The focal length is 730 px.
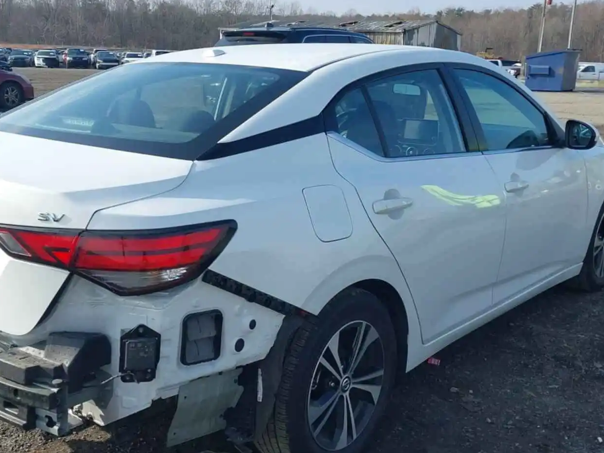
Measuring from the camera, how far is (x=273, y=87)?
3.02 metres

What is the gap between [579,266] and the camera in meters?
4.98

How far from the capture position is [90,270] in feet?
7.31

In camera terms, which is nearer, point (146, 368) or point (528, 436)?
point (146, 368)

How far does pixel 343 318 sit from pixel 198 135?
2.96 feet

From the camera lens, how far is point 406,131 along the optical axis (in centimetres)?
343

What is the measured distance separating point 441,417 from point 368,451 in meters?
0.51

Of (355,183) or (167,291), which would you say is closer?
(167,291)

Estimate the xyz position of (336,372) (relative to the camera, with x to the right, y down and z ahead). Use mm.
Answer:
(137, 585, 2935)

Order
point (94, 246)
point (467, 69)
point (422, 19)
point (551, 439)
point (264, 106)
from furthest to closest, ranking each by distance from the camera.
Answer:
point (422, 19), point (467, 69), point (551, 439), point (264, 106), point (94, 246)

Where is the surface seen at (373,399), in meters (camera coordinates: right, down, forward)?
(0.31, 0.74, 3.16)

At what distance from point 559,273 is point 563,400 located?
3.73 ft

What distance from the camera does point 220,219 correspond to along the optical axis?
2.37 meters

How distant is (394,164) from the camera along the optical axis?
3198 mm

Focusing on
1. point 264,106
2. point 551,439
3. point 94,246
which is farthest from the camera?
point 551,439

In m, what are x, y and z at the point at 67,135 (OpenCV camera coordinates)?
(-0.97, -0.38, 2.94)

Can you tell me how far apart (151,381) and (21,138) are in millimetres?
1301

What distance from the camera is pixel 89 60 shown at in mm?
56988

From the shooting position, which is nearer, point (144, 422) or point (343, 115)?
point (144, 422)

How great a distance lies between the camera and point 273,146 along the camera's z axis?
274 cm

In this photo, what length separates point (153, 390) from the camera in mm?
2311

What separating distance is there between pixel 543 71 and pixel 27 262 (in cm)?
3720

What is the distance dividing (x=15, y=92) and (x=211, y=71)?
1549 centimetres
